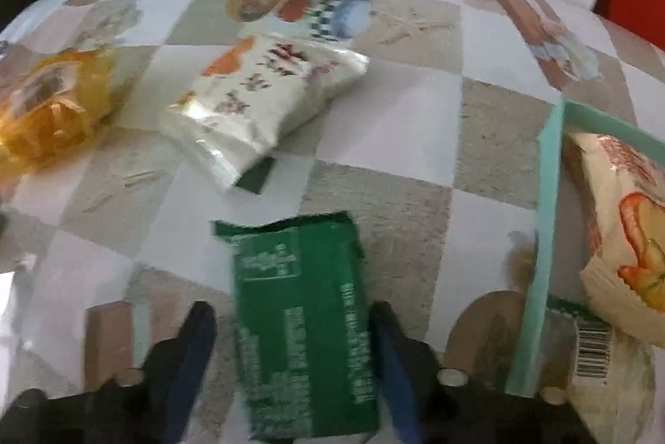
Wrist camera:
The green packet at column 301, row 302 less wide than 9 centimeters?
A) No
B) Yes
B) Yes

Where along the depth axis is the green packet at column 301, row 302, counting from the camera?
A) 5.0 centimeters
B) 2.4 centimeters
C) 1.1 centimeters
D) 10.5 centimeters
D) 10.5 centimeters

